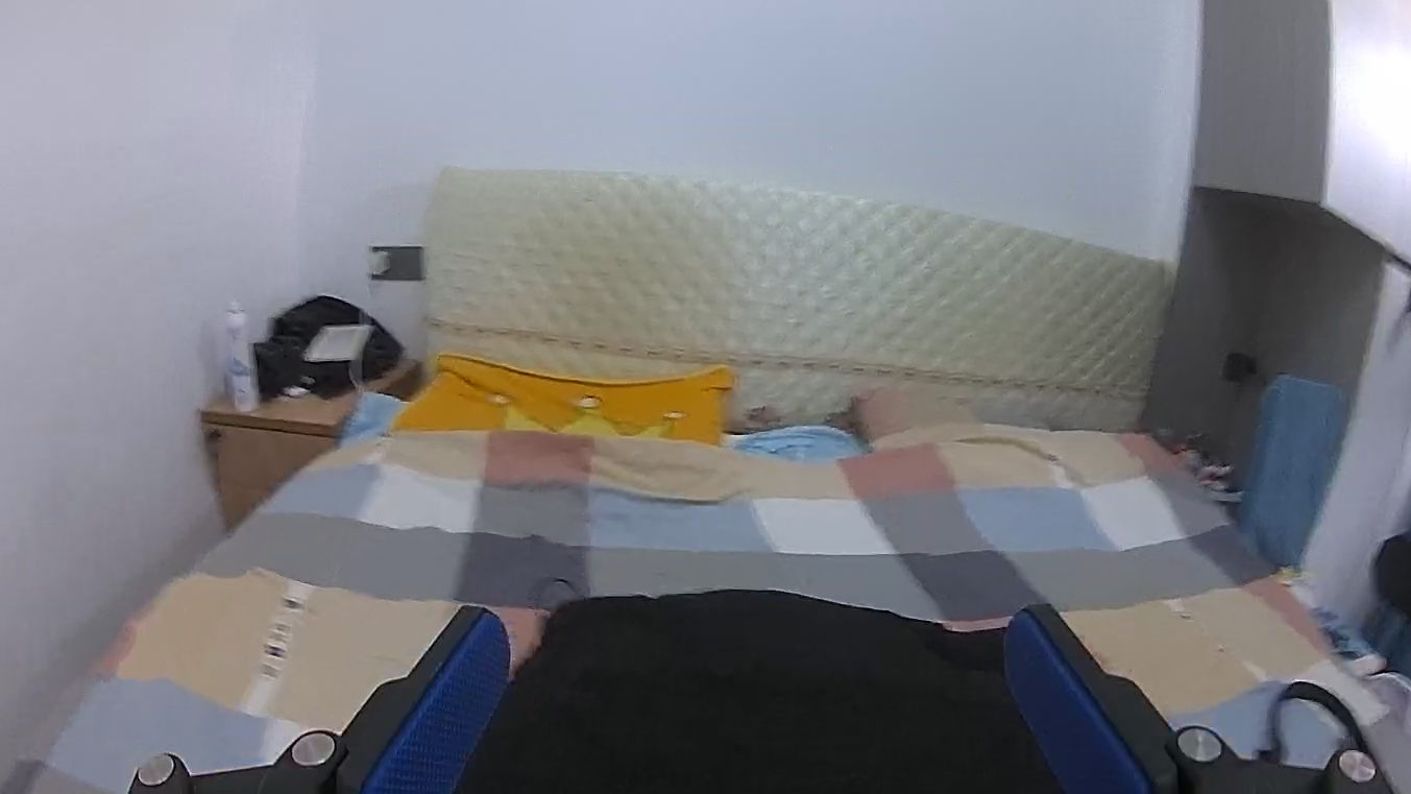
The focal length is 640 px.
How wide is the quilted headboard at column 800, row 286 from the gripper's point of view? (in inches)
The quilted headboard at column 800, row 286: about 18.7 inches.
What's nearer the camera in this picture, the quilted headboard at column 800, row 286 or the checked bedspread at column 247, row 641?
The checked bedspread is nearer the lens.
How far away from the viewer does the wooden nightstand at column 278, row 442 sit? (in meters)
It's about 1.035 meters away.
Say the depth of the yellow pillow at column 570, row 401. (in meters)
Its depth is about 1.181 meters.
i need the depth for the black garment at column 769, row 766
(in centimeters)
Roughly 39.0 centimeters.
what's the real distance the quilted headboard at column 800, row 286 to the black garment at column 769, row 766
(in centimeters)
107.9 centimeters or so.
